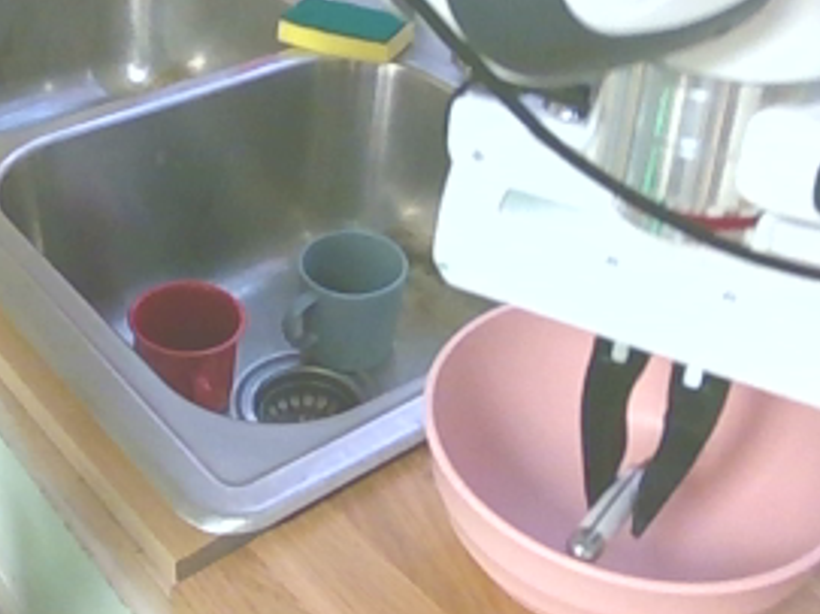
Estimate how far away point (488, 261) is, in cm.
49.2
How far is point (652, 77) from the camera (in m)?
0.39
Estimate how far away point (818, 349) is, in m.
0.42
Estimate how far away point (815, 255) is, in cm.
40.6
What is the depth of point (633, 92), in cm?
40.1
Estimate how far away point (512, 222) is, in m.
0.48
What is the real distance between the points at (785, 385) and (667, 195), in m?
0.09
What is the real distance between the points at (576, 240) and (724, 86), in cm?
9.8
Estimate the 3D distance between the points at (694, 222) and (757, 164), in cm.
3.7
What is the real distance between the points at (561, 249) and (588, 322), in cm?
3.2
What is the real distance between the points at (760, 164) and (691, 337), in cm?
8.6
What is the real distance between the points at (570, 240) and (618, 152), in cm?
5.9
